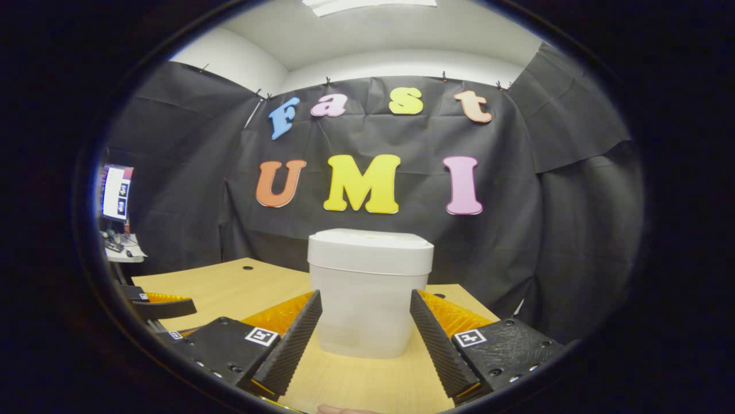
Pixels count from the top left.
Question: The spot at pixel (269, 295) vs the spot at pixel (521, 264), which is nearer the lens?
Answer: The spot at pixel (269, 295)

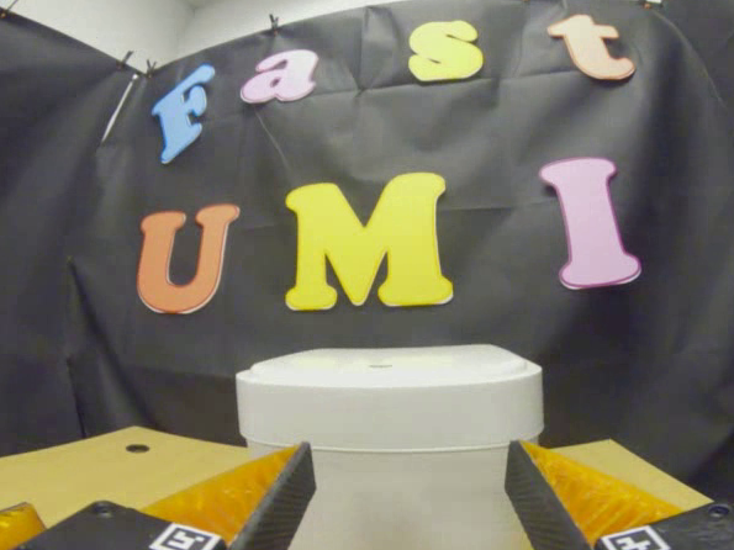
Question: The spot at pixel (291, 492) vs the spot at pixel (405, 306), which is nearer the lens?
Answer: The spot at pixel (291, 492)

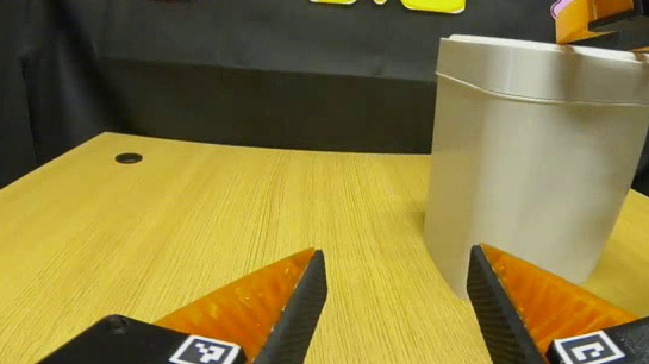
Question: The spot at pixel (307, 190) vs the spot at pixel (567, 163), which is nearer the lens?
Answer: The spot at pixel (567, 163)

